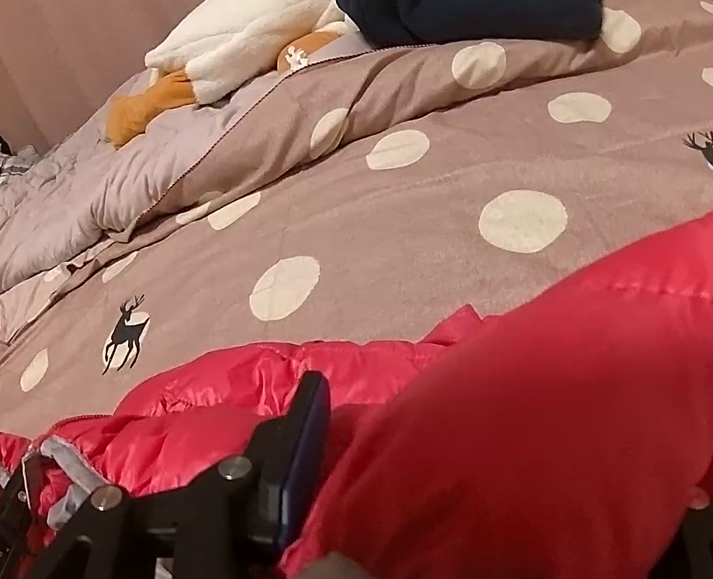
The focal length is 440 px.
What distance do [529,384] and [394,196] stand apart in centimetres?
34.2

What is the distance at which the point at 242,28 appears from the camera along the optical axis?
0.594m

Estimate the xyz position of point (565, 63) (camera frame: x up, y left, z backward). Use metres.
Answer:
(0.271, -0.245, -0.433)

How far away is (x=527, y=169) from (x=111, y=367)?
0.454 meters

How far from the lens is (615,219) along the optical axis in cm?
28.2

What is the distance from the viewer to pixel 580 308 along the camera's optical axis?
0.094 metres

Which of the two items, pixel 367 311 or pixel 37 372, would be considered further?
pixel 37 372

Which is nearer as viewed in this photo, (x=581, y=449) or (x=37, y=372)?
(x=581, y=449)

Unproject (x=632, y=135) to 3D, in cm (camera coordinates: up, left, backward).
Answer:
(14.3, -25.4, -33.2)

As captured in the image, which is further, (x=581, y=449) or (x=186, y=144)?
(x=186, y=144)

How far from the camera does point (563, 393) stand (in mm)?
75

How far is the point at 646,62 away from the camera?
407mm

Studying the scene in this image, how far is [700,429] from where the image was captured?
0.064m

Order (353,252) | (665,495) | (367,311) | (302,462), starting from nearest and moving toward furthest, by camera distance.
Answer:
1. (665,495)
2. (302,462)
3. (367,311)
4. (353,252)

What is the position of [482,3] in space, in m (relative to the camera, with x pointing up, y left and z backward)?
(0.341, -0.142, -0.428)

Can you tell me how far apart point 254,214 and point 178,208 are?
139 mm

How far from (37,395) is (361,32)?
0.632 m

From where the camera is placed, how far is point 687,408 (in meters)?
0.067

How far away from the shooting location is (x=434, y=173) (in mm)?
406

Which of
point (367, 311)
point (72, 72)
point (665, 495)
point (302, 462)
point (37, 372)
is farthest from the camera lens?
point (72, 72)

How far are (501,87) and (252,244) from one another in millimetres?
340

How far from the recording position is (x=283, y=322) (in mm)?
355

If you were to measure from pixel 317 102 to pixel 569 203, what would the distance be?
0.306m
